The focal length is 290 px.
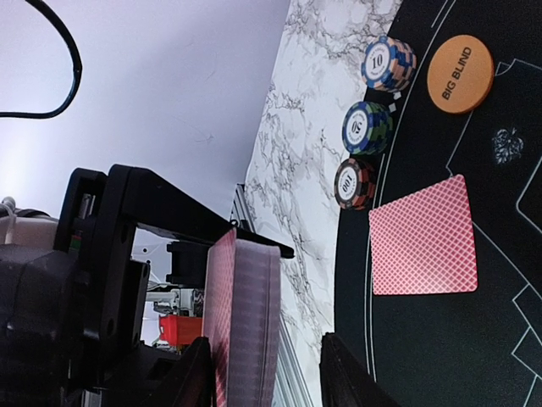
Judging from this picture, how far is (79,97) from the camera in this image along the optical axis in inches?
19.33

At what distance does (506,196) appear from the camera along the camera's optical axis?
0.350 ft

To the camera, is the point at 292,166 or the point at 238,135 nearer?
the point at 292,166

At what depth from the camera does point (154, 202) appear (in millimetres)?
108

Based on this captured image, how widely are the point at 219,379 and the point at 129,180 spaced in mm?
79

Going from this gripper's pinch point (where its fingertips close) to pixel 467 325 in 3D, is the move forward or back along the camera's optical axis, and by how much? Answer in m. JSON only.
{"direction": "forward", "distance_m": 0.024}

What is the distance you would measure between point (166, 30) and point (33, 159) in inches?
17.20

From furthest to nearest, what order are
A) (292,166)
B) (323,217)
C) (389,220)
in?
(292,166) > (323,217) > (389,220)

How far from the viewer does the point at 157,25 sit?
448 millimetres

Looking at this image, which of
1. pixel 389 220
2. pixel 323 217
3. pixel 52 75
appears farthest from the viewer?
pixel 52 75

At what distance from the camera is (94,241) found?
0.315 feet

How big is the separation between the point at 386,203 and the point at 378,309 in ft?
0.25

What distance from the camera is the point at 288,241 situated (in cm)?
36.4

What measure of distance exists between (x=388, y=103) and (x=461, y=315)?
154 mm

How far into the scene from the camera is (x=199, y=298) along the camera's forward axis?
0.83 meters

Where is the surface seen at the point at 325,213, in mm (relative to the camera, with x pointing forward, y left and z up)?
(281, -60, -12)

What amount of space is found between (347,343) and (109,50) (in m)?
0.59

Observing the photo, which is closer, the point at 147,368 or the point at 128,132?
the point at 147,368

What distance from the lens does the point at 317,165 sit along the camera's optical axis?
1.006 feet

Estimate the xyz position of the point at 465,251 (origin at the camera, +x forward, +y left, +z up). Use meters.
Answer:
(0.127, -0.106, -0.026)

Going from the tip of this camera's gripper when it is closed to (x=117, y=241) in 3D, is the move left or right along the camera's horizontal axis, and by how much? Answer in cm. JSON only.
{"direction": "left", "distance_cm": 5.8}

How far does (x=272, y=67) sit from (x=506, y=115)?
1.615ft

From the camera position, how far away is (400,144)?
0.603 ft

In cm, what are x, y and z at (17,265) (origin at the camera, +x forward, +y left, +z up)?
(3.2, 3.7, -1.0)

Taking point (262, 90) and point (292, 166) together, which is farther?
point (262, 90)

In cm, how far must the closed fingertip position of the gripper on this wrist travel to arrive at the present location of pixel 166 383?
4.1

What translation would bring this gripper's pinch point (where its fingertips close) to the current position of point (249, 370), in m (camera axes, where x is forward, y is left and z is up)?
(-0.016, 0.006, 0.001)
